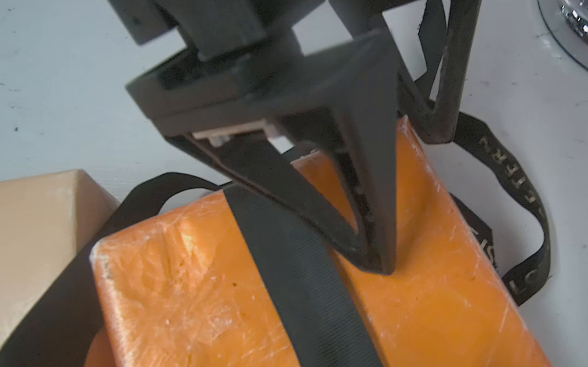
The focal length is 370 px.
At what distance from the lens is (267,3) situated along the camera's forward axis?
0.073 m

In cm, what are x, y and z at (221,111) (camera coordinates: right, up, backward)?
(-1.6, 1.5, -8.7)

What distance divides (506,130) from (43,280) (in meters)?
0.284

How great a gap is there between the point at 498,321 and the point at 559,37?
0.873ft

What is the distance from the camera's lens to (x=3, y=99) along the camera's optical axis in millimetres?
247

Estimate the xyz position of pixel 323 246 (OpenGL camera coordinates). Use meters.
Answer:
(0.011, -0.021, -0.128)

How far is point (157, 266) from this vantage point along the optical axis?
0.131 metres

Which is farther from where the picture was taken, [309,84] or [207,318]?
[207,318]

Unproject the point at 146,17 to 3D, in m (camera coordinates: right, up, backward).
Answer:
(-0.033, 0.035, -0.088)

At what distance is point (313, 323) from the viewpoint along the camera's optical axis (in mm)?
120

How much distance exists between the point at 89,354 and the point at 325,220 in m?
0.096

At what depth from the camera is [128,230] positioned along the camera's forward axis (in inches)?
5.42

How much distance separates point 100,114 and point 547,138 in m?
0.310

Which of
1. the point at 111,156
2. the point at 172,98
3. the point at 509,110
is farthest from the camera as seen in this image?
the point at 509,110

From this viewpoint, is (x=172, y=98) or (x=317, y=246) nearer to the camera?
(x=172, y=98)

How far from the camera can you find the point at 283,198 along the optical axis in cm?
11.9

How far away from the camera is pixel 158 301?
0.416 feet

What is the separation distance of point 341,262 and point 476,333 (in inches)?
2.02

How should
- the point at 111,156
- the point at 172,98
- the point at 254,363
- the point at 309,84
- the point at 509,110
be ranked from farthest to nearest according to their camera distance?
the point at 509,110 → the point at 111,156 → the point at 254,363 → the point at 172,98 → the point at 309,84

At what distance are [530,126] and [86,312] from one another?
291 mm

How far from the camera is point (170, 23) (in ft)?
0.281

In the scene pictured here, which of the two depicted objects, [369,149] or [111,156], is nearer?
[369,149]

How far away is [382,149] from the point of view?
0.090 metres
